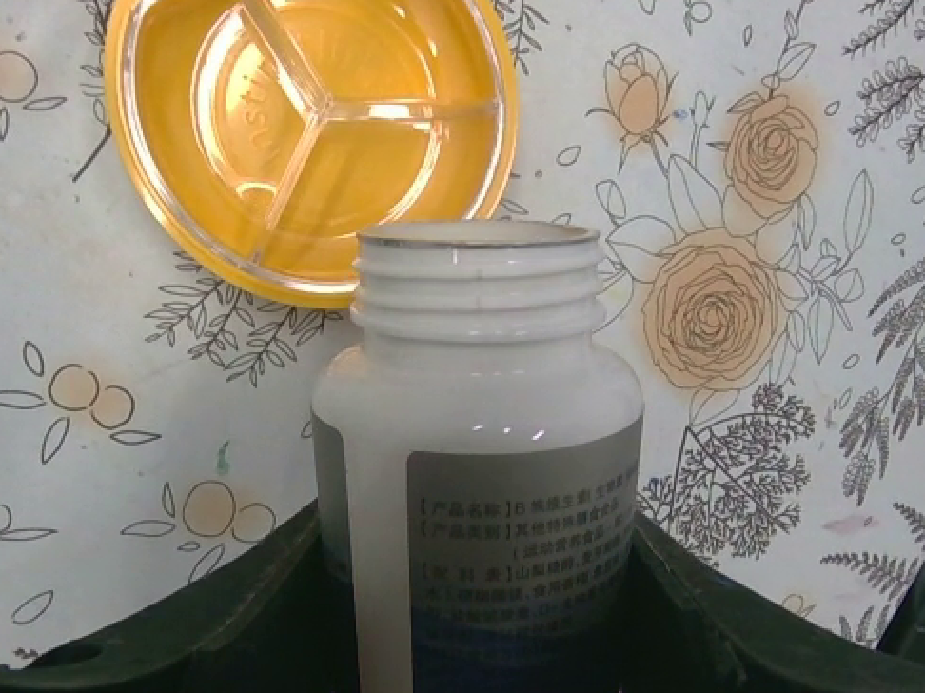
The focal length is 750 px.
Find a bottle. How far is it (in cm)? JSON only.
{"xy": [476, 425], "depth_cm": 9.3}
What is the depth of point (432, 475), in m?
0.094
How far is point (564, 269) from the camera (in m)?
0.094
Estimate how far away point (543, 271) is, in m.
0.092
